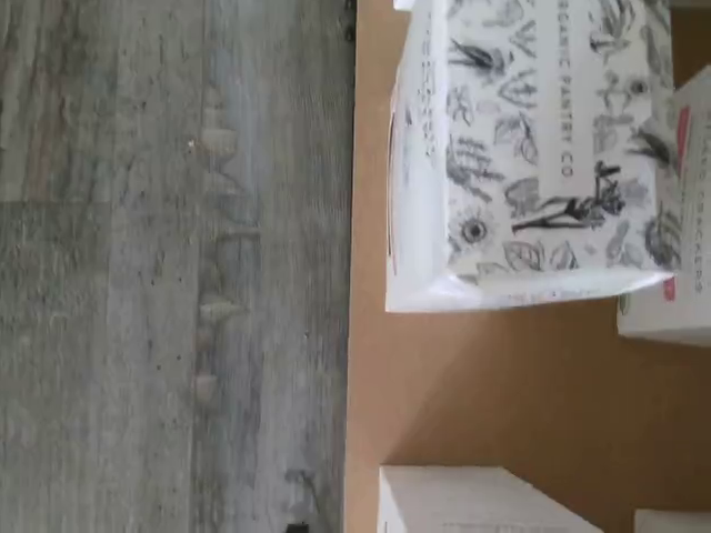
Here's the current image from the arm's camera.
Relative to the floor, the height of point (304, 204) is 0.0 centimetres.
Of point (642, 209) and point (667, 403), point (642, 209) is higher.
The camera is 42.7 centimetres above the floor.
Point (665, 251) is 26.0 centimetres above the floor.
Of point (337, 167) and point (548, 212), point (337, 167) is lower.
